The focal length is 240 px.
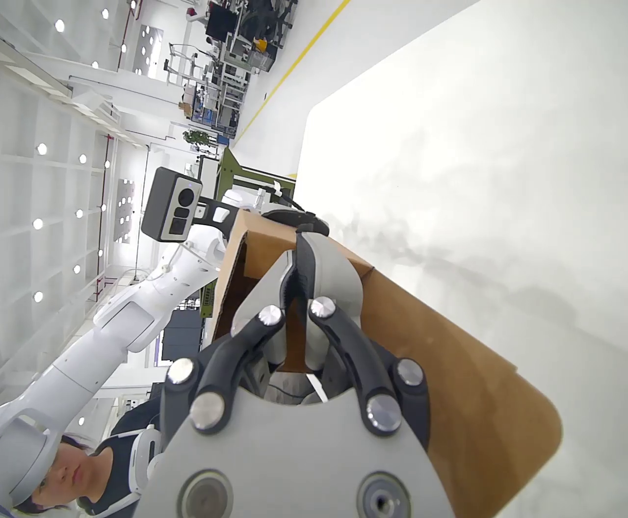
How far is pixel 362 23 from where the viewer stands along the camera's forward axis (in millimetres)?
1370

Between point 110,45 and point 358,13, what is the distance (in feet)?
18.219

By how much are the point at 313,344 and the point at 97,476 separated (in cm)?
89.2

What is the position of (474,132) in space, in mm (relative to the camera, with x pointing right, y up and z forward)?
(169, 115, 226)

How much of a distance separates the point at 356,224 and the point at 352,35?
1720 millimetres

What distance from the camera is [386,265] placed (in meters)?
0.320

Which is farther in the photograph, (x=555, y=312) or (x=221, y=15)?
(x=221, y=15)

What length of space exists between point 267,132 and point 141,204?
4026mm

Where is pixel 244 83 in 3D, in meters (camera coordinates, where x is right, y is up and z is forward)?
(-1.082, 2.813, 3.967)

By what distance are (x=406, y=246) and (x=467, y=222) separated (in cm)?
7.8

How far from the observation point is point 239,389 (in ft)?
0.209

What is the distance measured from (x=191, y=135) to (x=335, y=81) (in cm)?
390.4

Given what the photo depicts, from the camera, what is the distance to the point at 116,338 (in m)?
0.401

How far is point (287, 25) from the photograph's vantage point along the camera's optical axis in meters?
2.482

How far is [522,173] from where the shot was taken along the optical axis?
18.6 cm

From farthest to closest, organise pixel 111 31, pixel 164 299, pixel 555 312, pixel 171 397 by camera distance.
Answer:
pixel 111 31 > pixel 164 299 > pixel 555 312 > pixel 171 397

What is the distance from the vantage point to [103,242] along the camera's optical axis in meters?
5.011

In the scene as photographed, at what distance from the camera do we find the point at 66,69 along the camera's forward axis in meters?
3.155

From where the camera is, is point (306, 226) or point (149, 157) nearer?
point (306, 226)

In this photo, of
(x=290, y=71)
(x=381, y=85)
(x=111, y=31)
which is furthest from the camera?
(x=111, y=31)

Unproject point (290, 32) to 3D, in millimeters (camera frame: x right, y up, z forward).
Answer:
(-181, 2380, 2508)

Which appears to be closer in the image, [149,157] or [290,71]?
[290,71]

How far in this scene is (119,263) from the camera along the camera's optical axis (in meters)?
5.156
